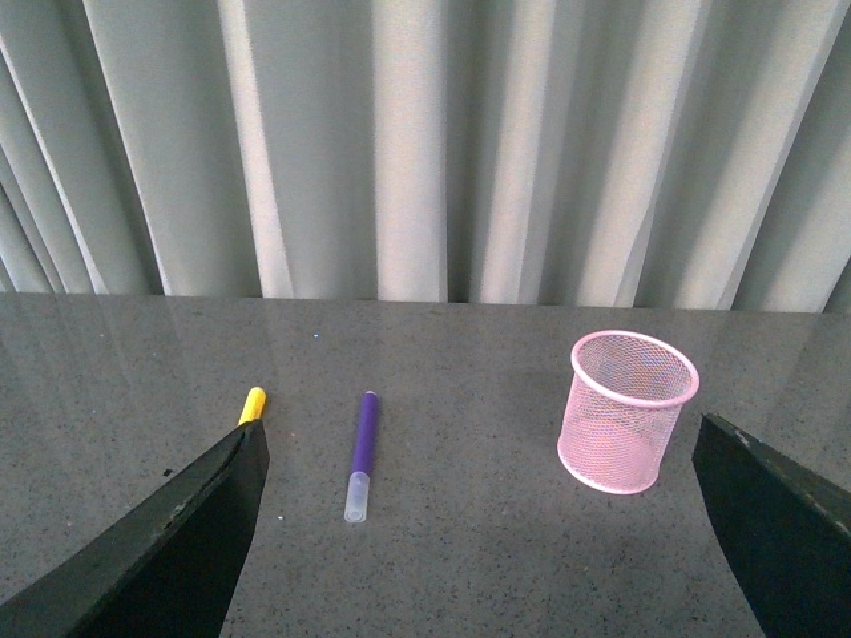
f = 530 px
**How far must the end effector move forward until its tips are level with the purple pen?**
about 23.6 cm

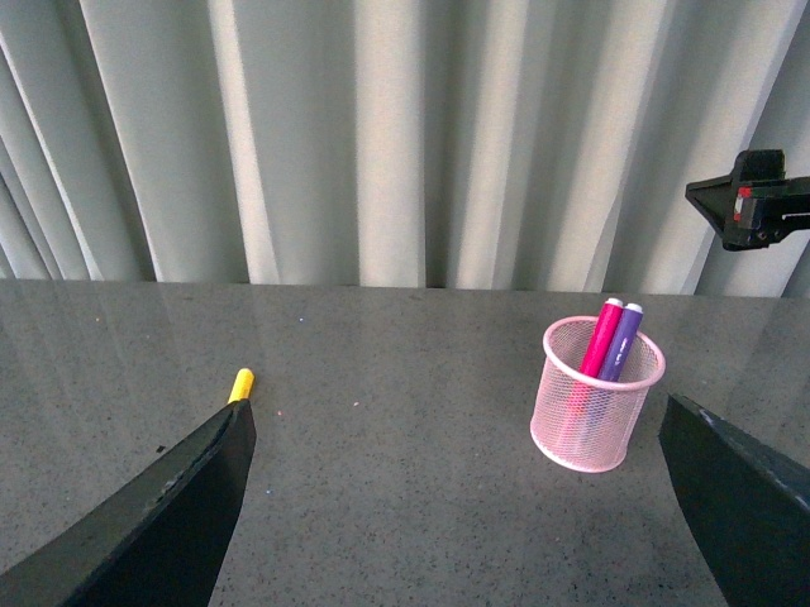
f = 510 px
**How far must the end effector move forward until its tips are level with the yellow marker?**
about 29.6 cm

